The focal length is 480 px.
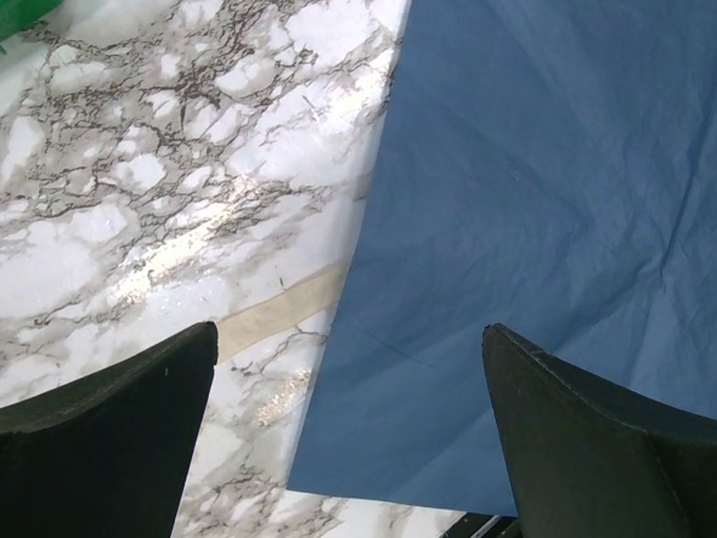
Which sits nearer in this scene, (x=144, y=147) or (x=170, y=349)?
(x=170, y=349)

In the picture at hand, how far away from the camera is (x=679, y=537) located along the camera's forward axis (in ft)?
0.20

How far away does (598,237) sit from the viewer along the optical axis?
0.38 m

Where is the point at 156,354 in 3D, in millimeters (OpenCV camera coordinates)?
(-49, 21, 116)

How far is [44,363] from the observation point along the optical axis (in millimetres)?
313

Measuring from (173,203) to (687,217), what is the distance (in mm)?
406

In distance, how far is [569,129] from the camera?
1.185 ft

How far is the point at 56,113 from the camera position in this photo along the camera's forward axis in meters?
0.30

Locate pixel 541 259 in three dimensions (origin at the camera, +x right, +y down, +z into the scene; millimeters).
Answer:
(143, -8, 369)

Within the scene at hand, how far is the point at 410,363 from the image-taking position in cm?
35.3

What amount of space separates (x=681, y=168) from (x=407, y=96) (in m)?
0.24

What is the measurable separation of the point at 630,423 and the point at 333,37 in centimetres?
31.4

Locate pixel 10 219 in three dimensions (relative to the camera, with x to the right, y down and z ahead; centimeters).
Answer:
(-21.8, -3.1, 29.9)

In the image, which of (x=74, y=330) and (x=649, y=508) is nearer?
(x=649, y=508)

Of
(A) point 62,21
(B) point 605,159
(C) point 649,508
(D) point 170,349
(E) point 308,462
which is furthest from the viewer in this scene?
(B) point 605,159

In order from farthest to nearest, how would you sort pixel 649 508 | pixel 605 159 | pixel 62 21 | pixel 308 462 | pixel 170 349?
pixel 605 159 → pixel 308 462 → pixel 62 21 → pixel 170 349 → pixel 649 508

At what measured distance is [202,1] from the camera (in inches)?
11.99

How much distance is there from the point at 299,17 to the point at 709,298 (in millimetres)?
405

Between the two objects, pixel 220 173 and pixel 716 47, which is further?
pixel 716 47

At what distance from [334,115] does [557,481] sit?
284mm

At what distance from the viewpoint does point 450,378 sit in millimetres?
367

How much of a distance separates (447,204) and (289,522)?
269 millimetres

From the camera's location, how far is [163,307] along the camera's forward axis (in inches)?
12.72
